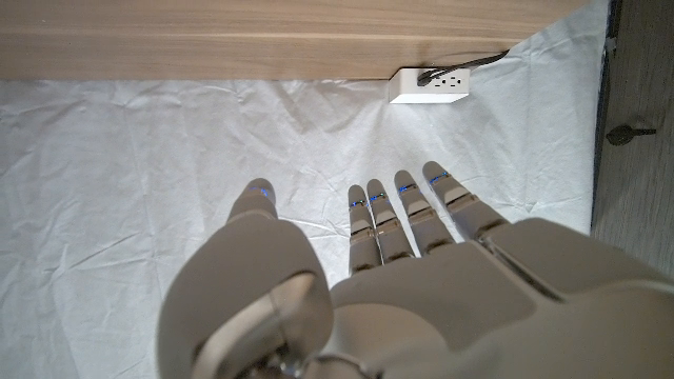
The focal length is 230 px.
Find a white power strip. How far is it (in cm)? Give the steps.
Position in the image: (445, 90)
Edge pixels: (389, 85), (468, 85)
Apparent size = 468 − 389 = 79 px
Physical size ≈ 14.8 cm
Depth = focal length × physical size ÷ apparent size = 230 × 14.8 ÷ 79 = 43.1 cm
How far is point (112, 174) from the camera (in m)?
0.478
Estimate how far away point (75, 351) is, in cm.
51.3
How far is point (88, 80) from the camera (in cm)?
45.3
